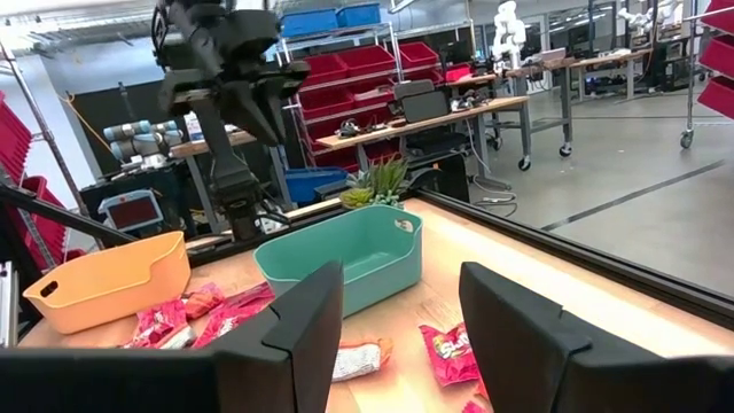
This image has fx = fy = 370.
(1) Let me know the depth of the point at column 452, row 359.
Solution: 32.0 centimetres
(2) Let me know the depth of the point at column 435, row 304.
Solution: 42.8 centimetres
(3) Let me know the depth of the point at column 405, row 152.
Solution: 334.9 centimetres
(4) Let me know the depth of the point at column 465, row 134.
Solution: 341.8 centimetres
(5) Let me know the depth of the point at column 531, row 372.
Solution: 6.9 centimetres
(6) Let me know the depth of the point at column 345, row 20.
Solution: 335.8 centimetres
